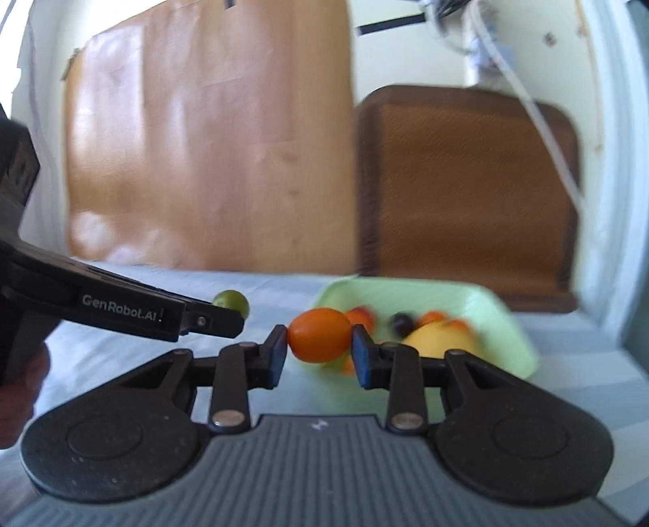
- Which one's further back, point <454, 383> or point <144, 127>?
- Farther: point <144, 127>
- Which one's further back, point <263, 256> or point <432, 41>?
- Farther: point <263, 256>
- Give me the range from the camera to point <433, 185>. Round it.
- 40 cm.
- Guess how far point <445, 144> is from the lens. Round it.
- I'd estimate 37 cm.
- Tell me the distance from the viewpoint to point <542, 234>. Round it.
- Point <542, 234> sits about 38 cm away.
